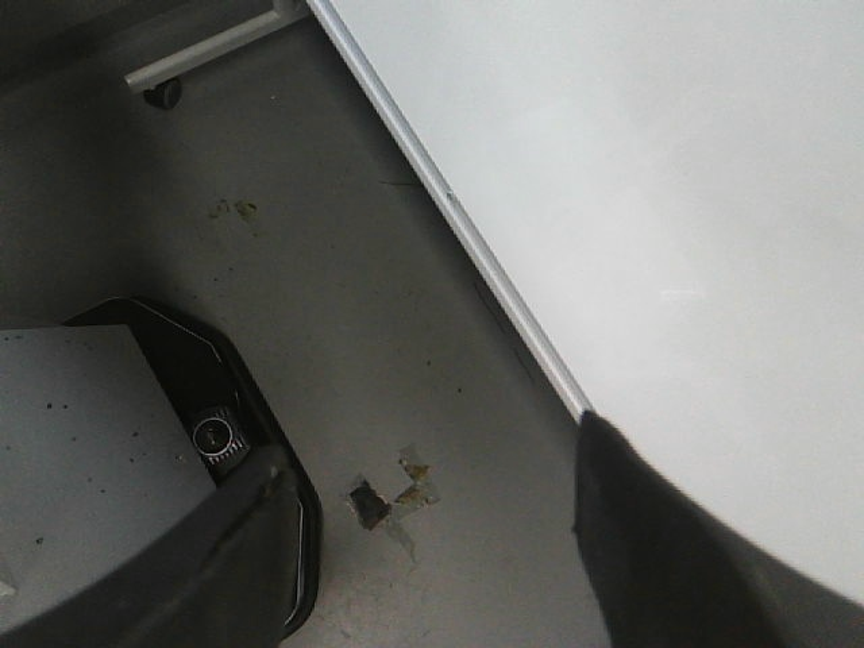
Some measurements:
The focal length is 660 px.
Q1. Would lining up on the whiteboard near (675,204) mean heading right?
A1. yes

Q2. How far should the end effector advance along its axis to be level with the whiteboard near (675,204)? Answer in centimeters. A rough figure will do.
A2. 23 cm

